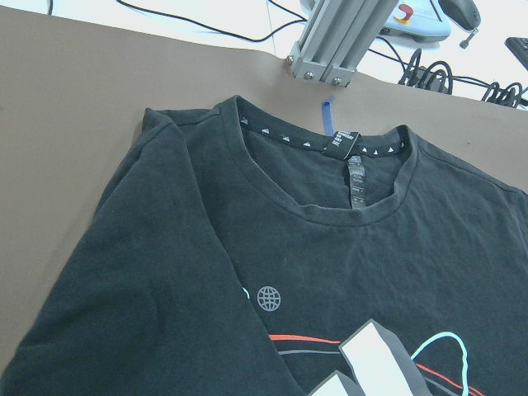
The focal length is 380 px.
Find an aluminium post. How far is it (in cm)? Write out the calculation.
Location: (330, 41)
Edge pixels: (310, 16), (366, 50)
Size in pixels = sqrt((366 - 310)^2 + (50 - 16)^2) = 66 px
True size: about 6.5 cm
Depth = focal length * true size / size in pixels = 380 * 6.5 / 66 = 37.4 cm
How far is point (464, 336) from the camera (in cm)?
30.7
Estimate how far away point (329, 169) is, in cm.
35.4
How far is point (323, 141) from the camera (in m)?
0.367
